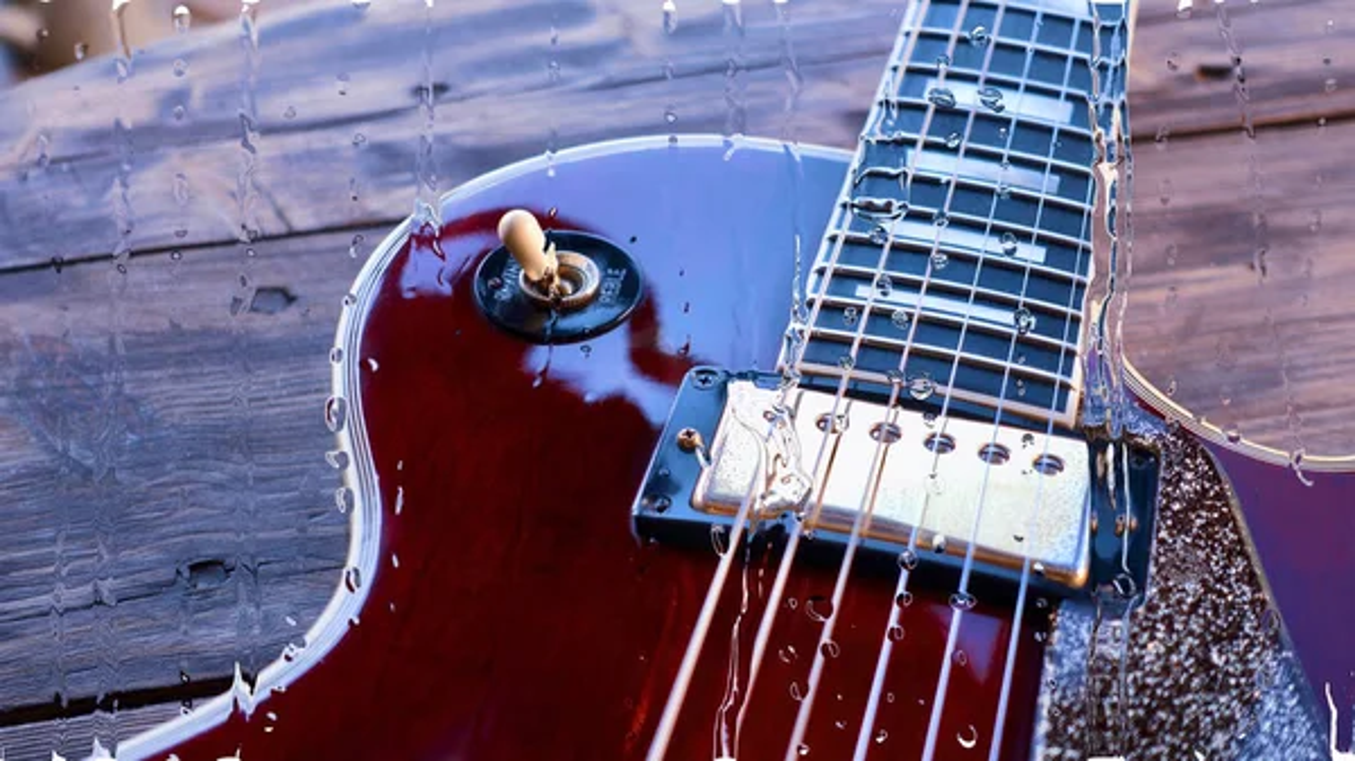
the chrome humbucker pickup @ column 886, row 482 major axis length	0.089 m
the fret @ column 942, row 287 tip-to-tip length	0.055 m
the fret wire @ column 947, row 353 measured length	0.052 m
